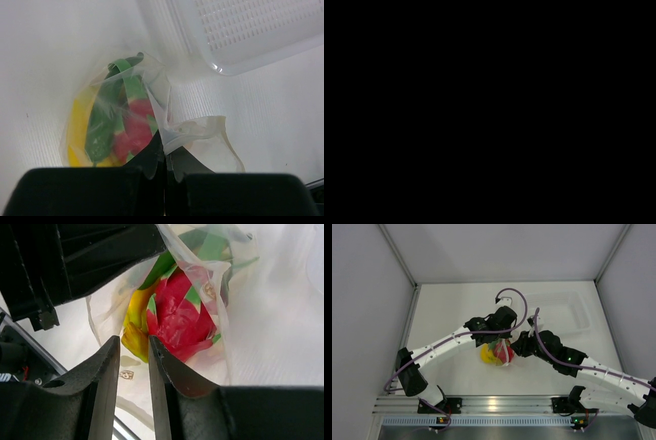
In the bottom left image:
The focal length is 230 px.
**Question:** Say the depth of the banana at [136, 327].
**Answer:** I'd say 11.3 inches.

